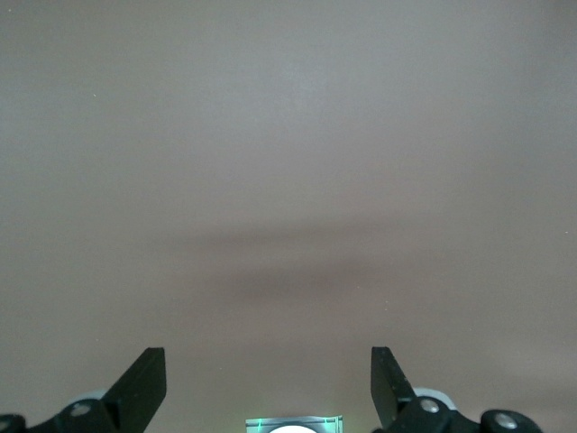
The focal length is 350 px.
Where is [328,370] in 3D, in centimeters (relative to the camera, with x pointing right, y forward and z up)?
(7.3, 67.7, -29.1)

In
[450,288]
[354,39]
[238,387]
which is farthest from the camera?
[238,387]

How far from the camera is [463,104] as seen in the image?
0.57m

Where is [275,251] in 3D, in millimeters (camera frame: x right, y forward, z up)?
(-28, 627, -55)

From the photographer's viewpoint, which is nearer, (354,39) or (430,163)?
(354,39)

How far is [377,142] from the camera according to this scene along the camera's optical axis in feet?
1.93

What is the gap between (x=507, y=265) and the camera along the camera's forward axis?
632 mm

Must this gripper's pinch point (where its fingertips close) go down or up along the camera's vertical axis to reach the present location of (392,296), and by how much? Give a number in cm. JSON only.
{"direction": "down", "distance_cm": 7.8}

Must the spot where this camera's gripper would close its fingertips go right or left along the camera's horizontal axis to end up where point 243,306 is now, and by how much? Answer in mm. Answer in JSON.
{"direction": "left", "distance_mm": 78}

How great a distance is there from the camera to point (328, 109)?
1.890ft

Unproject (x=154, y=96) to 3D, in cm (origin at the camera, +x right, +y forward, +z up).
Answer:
(-22.5, 57.2, 20.5)

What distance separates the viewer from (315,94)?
1.874 ft

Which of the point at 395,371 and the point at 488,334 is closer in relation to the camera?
the point at 395,371

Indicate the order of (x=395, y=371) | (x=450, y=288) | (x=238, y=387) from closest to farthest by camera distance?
(x=395, y=371), (x=450, y=288), (x=238, y=387)

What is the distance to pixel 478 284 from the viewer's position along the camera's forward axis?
0.64m

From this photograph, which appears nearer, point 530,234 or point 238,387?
point 530,234

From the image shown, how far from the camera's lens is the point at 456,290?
0.64 metres

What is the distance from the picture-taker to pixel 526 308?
25.55 inches

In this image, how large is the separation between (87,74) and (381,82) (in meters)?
0.48

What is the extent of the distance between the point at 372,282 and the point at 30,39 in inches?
27.57

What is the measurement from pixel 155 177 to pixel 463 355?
0.66 m

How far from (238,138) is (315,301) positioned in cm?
32.3

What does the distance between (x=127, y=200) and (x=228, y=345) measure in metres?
0.32

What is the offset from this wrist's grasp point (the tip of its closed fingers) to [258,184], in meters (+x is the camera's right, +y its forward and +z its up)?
(-0.046, 0.438, 0.124)

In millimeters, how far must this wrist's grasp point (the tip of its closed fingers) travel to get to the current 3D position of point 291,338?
524

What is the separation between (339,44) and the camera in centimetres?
55.5

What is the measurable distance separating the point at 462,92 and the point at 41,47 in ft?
2.25
